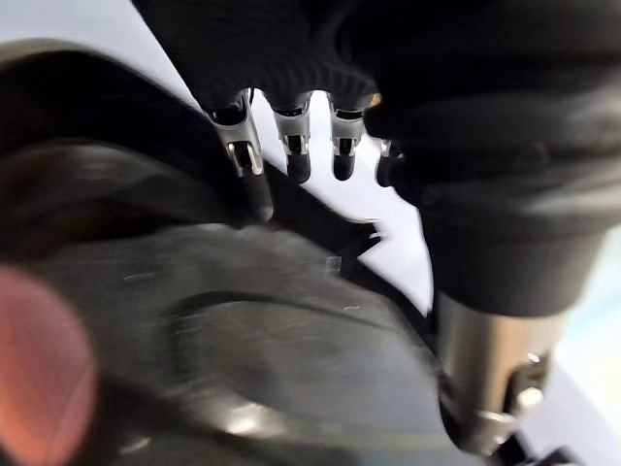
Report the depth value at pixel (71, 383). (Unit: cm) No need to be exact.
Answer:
Roughly 12 centimeters from the viewpoint.
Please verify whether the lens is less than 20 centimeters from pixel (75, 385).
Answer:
yes
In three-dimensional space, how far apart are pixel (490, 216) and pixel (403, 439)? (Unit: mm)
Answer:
Roughly 170 millimeters.
